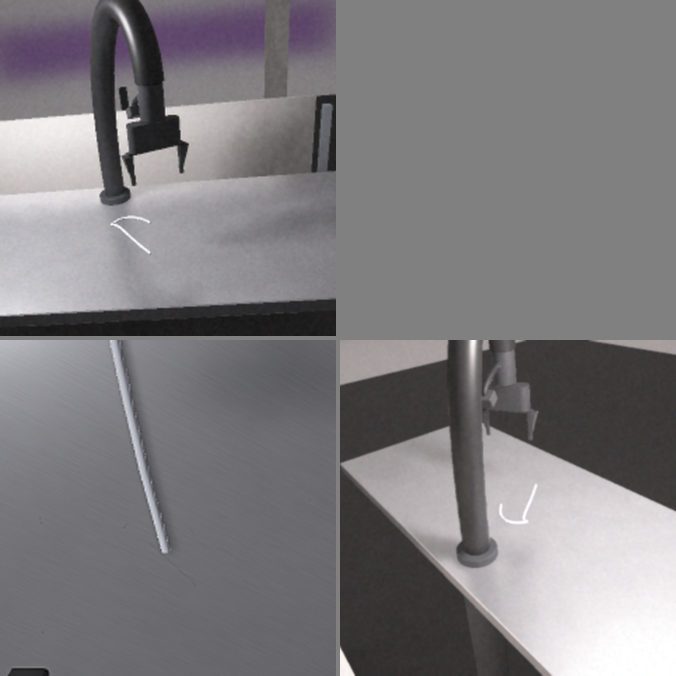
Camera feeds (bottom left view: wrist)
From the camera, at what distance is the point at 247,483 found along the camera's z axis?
286 mm

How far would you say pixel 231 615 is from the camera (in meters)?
0.31

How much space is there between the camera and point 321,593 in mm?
300

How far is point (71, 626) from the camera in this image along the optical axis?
0.33 metres

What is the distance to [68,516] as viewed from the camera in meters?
0.31
